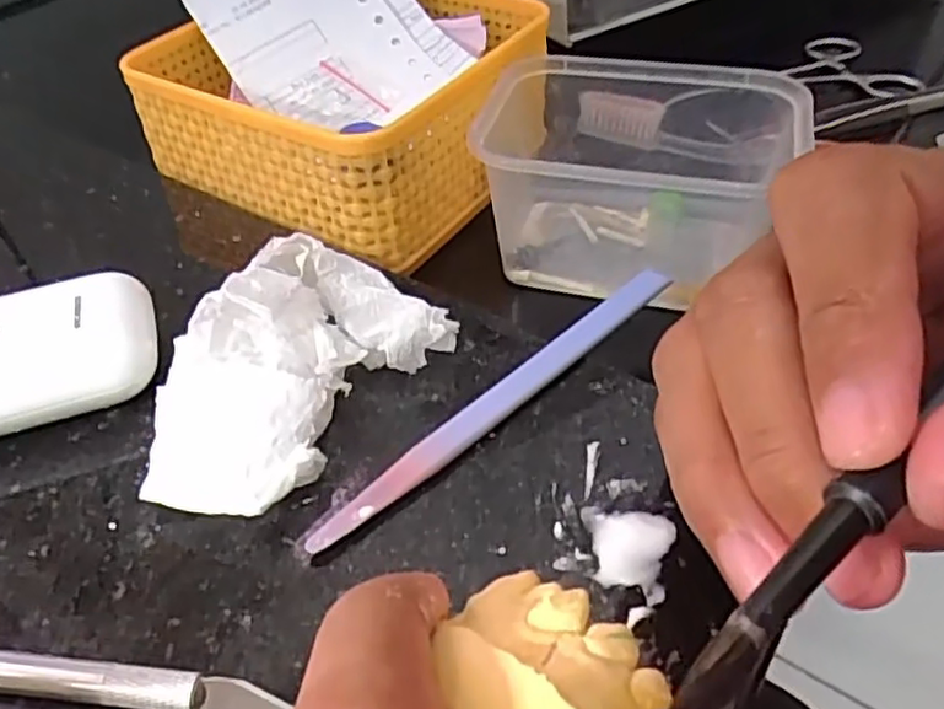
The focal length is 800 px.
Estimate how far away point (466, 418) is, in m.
0.217
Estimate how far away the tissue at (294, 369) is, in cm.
21.4
